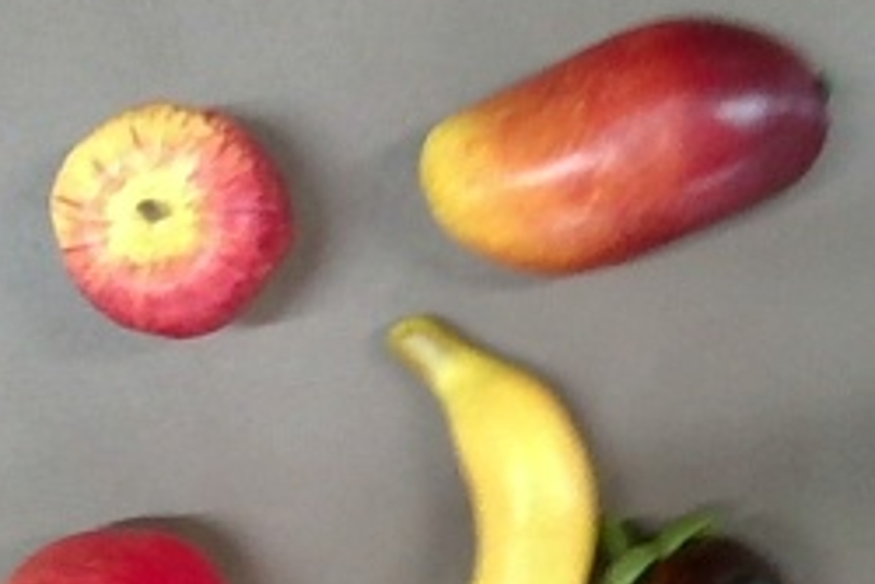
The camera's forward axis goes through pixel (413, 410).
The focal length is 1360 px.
Report x, y, z in centimetres for the banana, relative to the camera, with axes x right, y down, z forward.
3.4, 1.4, 42.5
Could you estimate the x, y, z coordinates of the apple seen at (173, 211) relative to the camera? I'd like them in centimetres, and the axes are x right, y down, z forward.
-6.9, -5.7, 39.0
